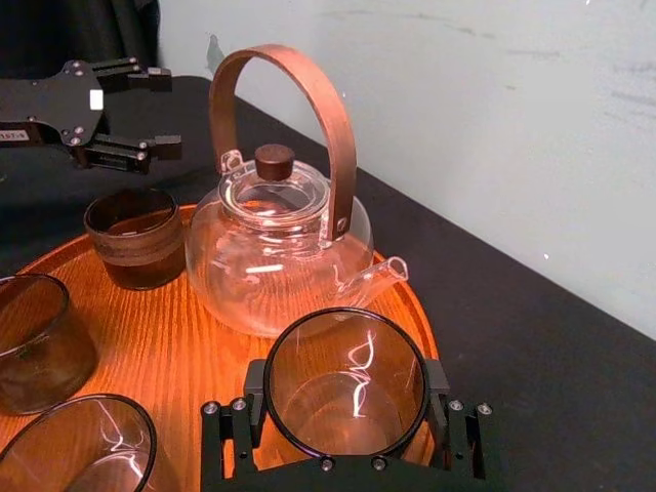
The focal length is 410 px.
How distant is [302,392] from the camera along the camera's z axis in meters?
0.198

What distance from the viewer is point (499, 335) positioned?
0.316m

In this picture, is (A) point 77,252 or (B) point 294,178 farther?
(A) point 77,252

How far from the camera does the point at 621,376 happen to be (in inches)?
11.46

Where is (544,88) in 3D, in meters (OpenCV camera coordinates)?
(0.171, -0.131, 0.320)

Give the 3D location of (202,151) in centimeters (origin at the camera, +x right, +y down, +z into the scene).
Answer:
(-17.1, -13.6, 54.0)

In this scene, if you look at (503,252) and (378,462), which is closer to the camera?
(378,462)

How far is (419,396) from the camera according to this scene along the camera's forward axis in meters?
0.167

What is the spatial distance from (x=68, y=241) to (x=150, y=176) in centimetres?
13.3

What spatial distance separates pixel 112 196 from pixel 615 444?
1.343ft

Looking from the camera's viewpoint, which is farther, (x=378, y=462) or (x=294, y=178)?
(x=294, y=178)

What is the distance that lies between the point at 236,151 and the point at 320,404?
20.4cm

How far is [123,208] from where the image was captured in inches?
13.63

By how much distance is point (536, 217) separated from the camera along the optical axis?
0.368 metres

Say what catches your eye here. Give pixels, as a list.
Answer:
- glass (346, 382)

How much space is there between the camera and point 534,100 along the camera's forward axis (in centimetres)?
33.0

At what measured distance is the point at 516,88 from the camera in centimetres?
33.7

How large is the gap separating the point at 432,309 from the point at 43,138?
0.326 metres
